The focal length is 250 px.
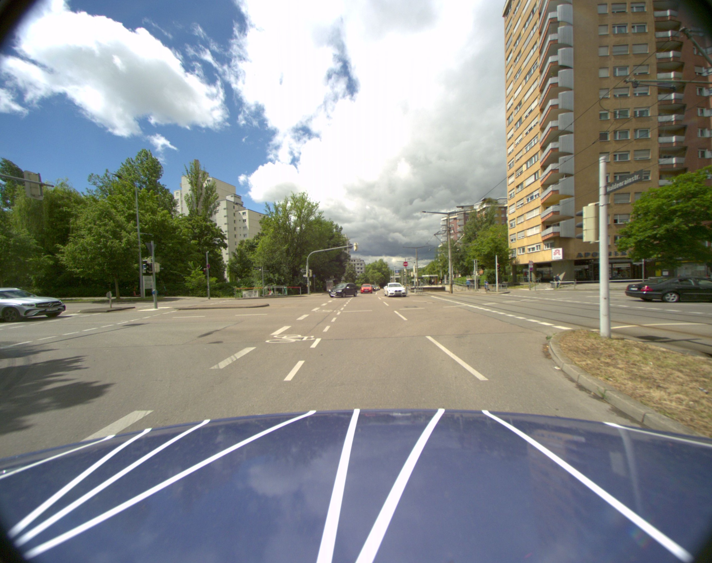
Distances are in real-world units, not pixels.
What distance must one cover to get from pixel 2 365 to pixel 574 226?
1856 inches

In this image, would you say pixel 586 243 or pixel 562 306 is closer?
pixel 586 243

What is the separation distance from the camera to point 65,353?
675 centimetres

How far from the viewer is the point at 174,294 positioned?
27227 millimetres

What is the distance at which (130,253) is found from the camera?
823 inches

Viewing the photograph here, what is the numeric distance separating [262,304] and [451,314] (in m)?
13.7

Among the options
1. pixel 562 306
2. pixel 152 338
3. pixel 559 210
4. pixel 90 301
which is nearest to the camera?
pixel 152 338

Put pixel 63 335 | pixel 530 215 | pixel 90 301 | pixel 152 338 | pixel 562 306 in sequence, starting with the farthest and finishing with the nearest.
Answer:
pixel 530 215 → pixel 90 301 → pixel 562 306 → pixel 63 335 → pixel 152 338

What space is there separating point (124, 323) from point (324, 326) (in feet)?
31.8

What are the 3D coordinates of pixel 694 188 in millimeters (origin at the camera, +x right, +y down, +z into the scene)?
(29023, -8262, 21556)

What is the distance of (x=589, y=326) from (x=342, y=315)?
9.34m

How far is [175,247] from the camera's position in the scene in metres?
28.7

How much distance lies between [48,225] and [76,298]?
26.4ft

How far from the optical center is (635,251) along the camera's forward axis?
27.4 metres

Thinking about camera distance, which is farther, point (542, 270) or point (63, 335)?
point (542, 270)

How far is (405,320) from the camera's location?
1037 cm

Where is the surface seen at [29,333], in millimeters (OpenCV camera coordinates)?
(-13125, 1945, 9998)

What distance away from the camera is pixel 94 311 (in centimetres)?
1499

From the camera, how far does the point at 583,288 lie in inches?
1142

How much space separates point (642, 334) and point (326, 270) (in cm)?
3877

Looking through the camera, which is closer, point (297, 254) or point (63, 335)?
point (63, 335)

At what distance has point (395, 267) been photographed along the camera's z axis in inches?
1910

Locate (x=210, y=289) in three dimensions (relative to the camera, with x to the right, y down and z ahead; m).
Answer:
(-16.66, 0.64, 28.25)
